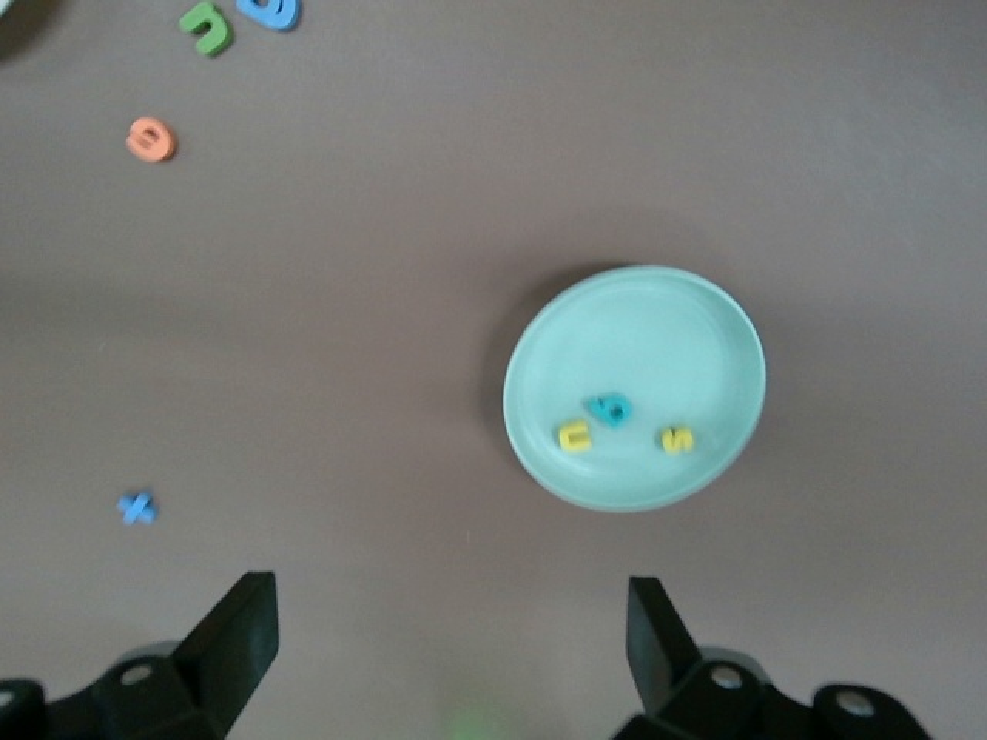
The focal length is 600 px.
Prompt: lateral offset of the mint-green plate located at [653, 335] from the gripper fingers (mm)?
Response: 131 mm to the right

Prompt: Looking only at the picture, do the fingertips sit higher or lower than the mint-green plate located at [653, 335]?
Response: lower

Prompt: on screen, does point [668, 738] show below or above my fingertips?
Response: below

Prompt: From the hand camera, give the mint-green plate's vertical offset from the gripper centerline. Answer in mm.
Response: 54 mm up

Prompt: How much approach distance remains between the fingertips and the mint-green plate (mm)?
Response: 295 mm

